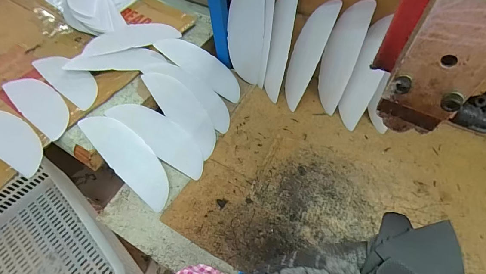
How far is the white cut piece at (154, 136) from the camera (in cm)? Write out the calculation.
Edges: (113, 106), (202, 173)
Physical span ~ 19.6 cm
Span in pixels = sqrt((202 - 113)**2 + (173 - 106)**2) = 111 px
Focal length ~ 290 px
Distance = focal length * physical span / span in pixels = 290 * 19.6 / 111 = 51.2 cm
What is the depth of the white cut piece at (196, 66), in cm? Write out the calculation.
Edges: (157, 41), (239, 98)
Physical span ~ 20.4 cm
Span in pixels = sqrt((239 - 157)**2 + (98 - 41)**2) = 100 px
Distance = focal length * physical span / span in pixels = 290 * 20.4 / 100 = 59.2 cm
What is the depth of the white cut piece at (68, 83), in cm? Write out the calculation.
Edges: (34, 60), (91, 106)
Physical span ~ 14.1 cm
Span in pixels = sqrt((91 - 34)**2 + (106 - 60)**2) = 73 px
Distance = focal length * physical span / span in pixels = 290 * 14.1 / 73 = 56.0 cm
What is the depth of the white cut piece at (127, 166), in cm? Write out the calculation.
Edges: (80, 120), (164, 207)
Physical span ~ 20.3 cm
Span in pixels = sqrt((164 - 80)**2 + (207 - 120)**2) = 121 px
Distance = focal length * physical span / span in pixels = 290 * 20.3 / 121 = 48.7 cm
